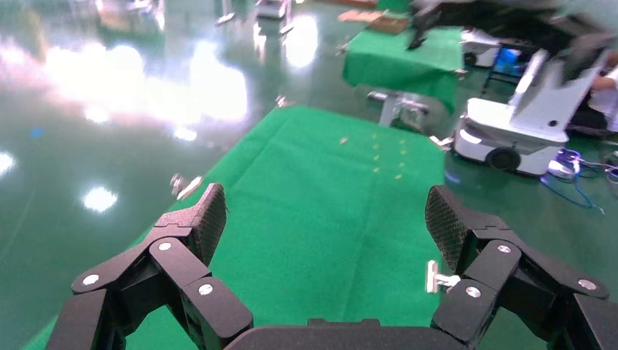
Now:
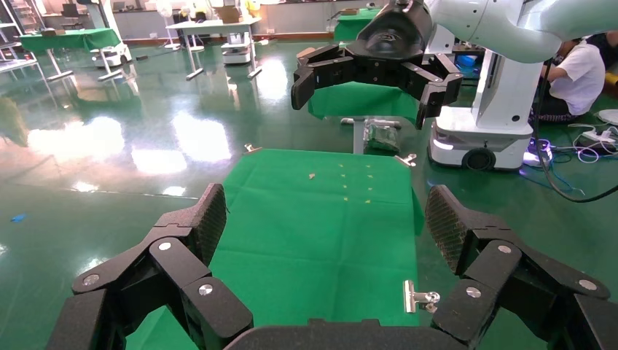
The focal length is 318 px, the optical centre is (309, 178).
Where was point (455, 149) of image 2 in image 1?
[481, 144]
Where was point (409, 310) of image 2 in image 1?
[430, 290]
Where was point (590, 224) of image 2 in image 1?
[604, 243]
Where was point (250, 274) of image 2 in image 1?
[272, 227]
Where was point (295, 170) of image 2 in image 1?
[326, 132]
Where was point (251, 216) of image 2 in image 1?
[278, 170]
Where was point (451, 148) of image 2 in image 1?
[478, 142]
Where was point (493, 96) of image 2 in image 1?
[536, 96]
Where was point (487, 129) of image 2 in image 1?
[520, 129]
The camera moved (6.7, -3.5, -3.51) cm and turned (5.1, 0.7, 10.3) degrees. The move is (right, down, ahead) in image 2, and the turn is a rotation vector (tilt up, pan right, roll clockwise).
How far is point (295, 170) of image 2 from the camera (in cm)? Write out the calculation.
In image 1: (326, 132)
Lens distortion: small
With the camera's turn undone = (326, 132) rotated by (-5.1, -0.7, -10.3) degrees = (316, 159)
Shift in x = 316 - 295 = 21 px
Pixels from centre = 316 - 309 = 7 px
Depth = (focal length · move right - pixels from centre · move ahead) / shift = (318 · 6.7 - 7 · (-3.51)) / 21 = (2130.6 - (-24.57)) / 21 = 2155.17 / 21 = 102.6 cm
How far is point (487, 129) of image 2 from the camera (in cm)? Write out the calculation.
In image 1: (520, 129)
Lens distortion: small
With the camera's turn undone = (520, 129) rotated by (-5.1, -0.7, -10.3) degrees = (502, 122)
Shift in x = 502 - 487 = 15 px
Pixels from centre = 502 - 309 = 193 px
Depth = (focal length · move right - pixels from centre · move ahead) / shift = (318 · 6.7 - 193 · (-3.51)) / 15 = (2130.6 - (-677.43)) / 15 = 2808.03 / 15 = 187.2 cm
